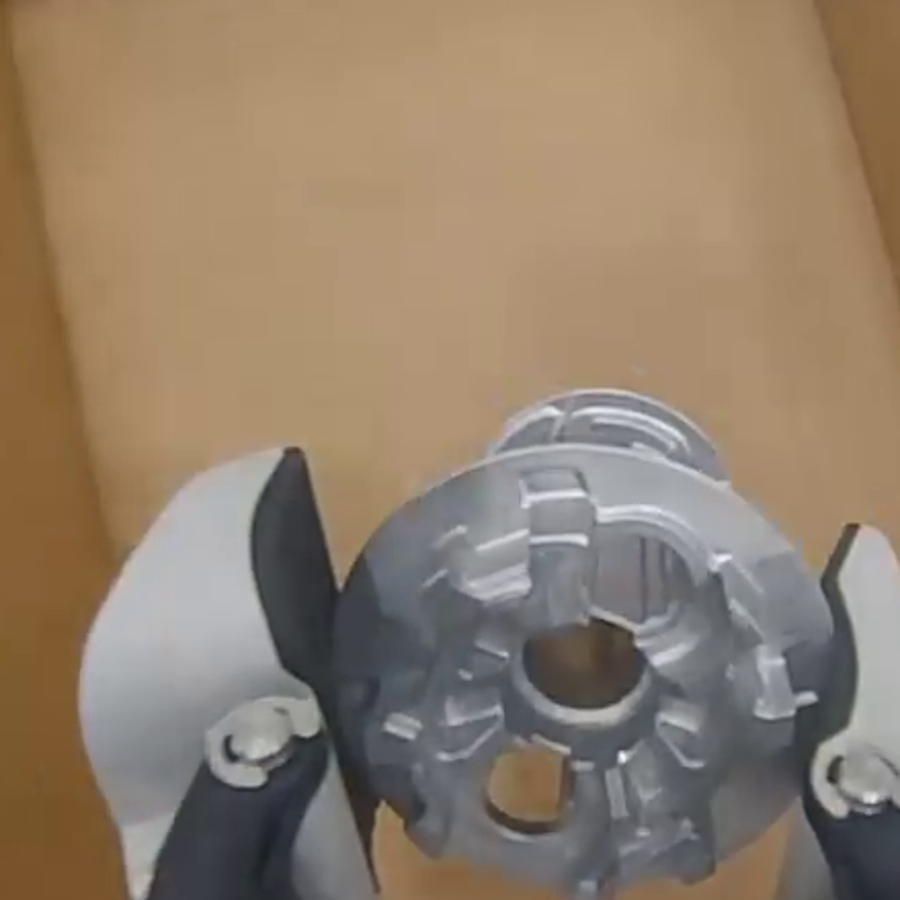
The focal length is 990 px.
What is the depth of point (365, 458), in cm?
24.4
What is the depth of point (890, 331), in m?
0.248
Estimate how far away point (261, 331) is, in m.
0.247
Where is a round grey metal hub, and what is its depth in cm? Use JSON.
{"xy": [577, 646], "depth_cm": 11.9}
